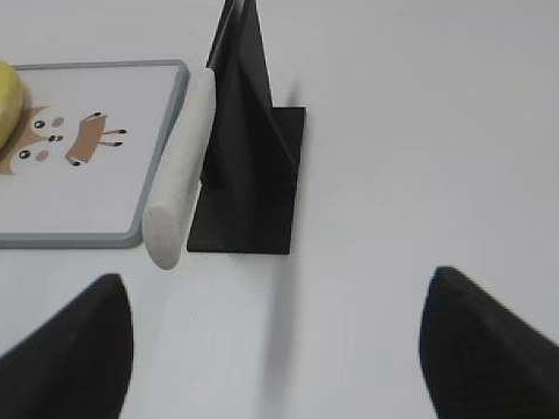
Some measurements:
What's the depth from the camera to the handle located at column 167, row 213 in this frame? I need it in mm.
264 mm.
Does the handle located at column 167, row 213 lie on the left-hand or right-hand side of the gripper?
Left.
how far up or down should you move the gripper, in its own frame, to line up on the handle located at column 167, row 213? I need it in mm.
42 mm down.
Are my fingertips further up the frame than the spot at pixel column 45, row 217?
No.
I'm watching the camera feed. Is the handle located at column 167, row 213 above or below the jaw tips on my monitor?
Above.
